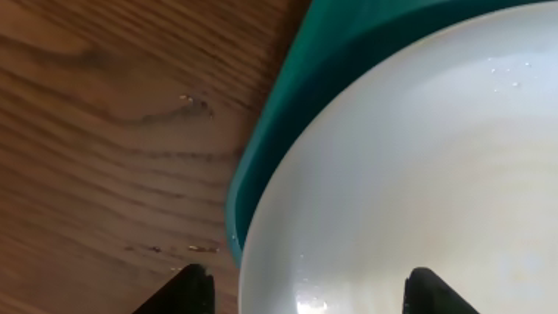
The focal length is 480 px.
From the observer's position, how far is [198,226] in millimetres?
183

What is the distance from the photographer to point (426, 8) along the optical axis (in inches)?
5.46

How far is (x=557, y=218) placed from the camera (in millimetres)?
155

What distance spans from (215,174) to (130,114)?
36 millimetres

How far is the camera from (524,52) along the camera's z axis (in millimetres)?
133

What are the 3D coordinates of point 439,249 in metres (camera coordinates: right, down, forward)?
(0.055, 0.031, 0.162)

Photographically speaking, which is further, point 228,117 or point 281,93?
point 228,117

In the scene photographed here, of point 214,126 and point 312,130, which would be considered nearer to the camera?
point 312,130

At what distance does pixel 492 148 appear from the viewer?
14.7cm

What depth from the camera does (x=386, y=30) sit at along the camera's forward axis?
0.142 m

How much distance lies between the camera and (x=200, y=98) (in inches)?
6.35

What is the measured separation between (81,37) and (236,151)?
63mm

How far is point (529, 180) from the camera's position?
0.495 feet

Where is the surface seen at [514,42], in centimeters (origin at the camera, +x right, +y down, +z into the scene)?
(6.7, -3.3, 13.0)

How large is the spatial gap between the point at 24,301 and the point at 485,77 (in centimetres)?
19.7

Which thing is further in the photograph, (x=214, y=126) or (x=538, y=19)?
(x=214, y=126)

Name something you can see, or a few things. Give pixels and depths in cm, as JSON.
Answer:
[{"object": "white plate", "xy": [498, 195], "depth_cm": 15.3}, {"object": "pale blue plate", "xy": [527, 180], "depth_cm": 15.1}]

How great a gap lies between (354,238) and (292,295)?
0.029 meters
